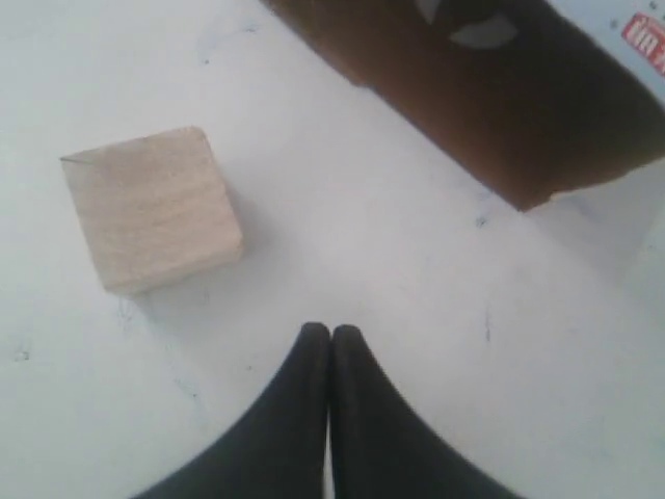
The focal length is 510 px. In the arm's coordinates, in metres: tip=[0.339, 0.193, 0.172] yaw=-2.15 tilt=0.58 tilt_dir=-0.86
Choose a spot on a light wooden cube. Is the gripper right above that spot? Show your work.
Light wooden cube: at (153, 207)
Where the gripper would land: (268, 342)
Offset right in the image ≈ -0.056 m
Offset up in the image ≈ 0.057 m
Image right, in the arm's axes = (cos(yaw), sin(yaw)) = (cos(-2.15), sin(-2.15)) = (-0.547, -0.837)
Image up, in the arm's axes = (-sin(yaw), cos(yaw)) = (0.837, -0.547)
Move = offset right × image right + offset up × image up = -0.056 × (-0.547, -0.837) + 0.057 × (0.837, -0.547) = (0.078, 0.016) m
Target = tip + move = (0.339, 0.193) + (0.078, 0.016) = (0.417, 0.209) m
Distance to move = √(0.078² + 0.016²) = 0.080 m
Lined up (within 0.02 m)? 0.080 ≥ 0.02, so no
